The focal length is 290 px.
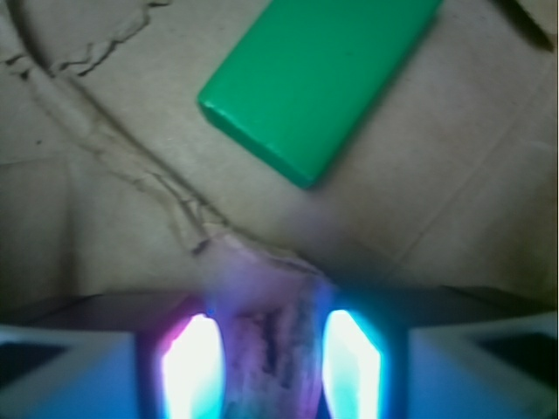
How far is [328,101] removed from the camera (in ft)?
0.236

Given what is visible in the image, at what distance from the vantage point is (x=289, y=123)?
7.2 cm

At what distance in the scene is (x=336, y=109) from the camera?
0.236ft

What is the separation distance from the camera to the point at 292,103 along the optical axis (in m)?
0.072

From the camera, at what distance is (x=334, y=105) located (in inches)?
2.83
